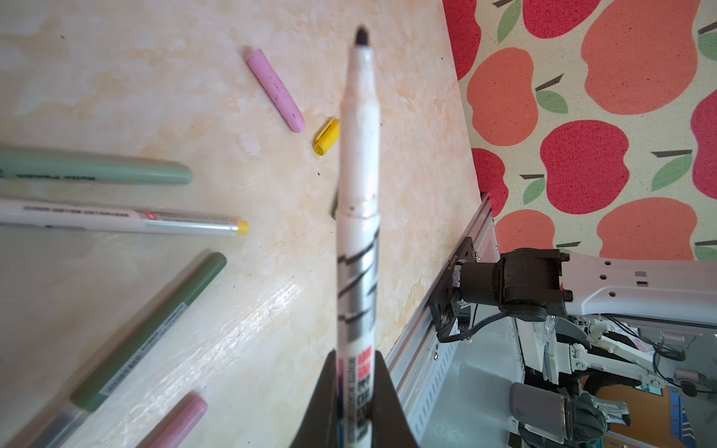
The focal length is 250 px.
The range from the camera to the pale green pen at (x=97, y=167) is 11.5 cm.
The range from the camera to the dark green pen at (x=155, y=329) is 12.5 cm.
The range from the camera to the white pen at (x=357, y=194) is 5.4 cm.
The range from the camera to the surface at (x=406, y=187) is 33.8 cm.
